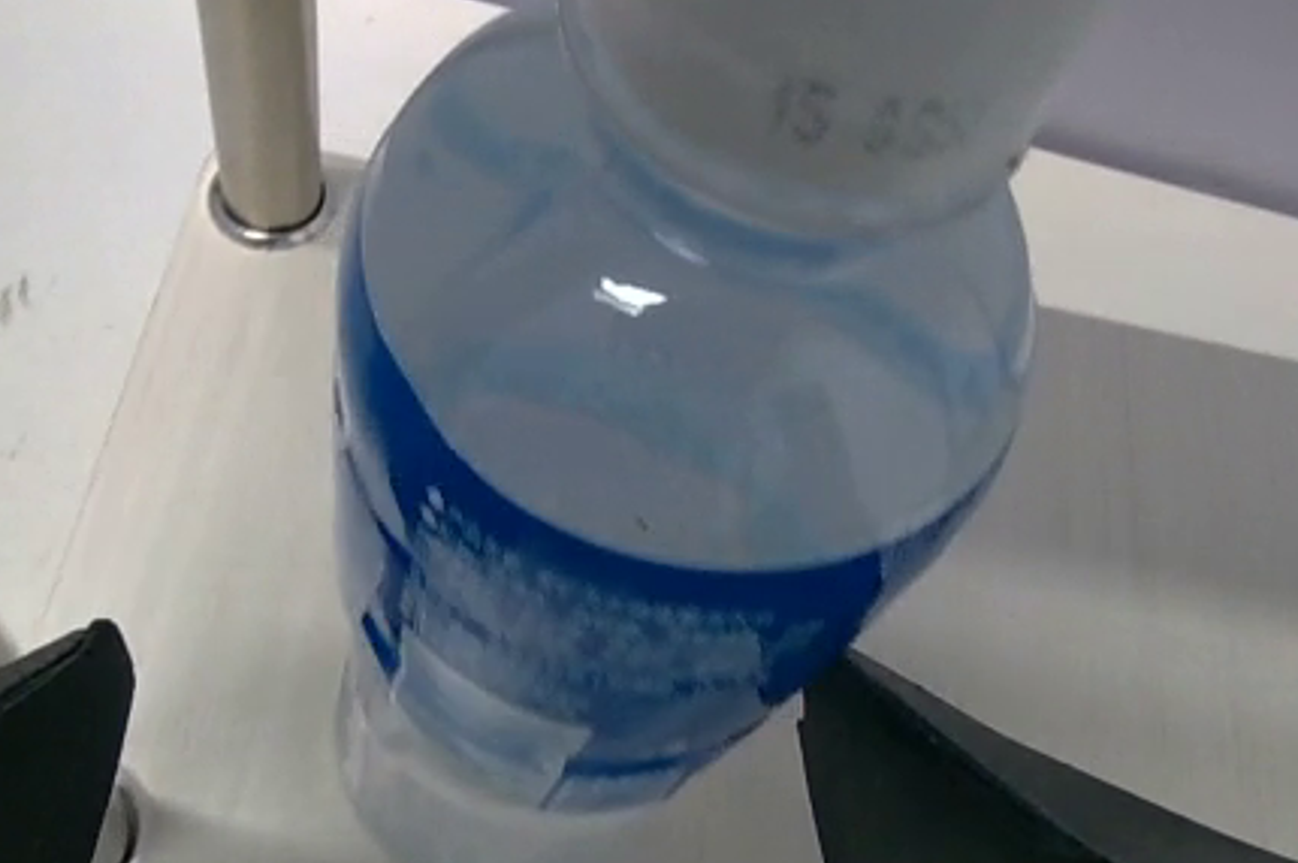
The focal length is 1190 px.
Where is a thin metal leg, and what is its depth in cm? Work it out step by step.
Pixel: (246, 10)
Endpoints: (200, 25), (315, 20)
Apparent size = sqrt((315 - 200)^2 + (25 - 20)^2) = 115 px
Actual size: about 2.4 cm
Distance = focal length * actual size / apparent size = 1190 * 2.4 / 115 = 24.8 cm
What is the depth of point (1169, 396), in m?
0.305
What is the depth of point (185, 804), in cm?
22.9
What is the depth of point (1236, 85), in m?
0.399
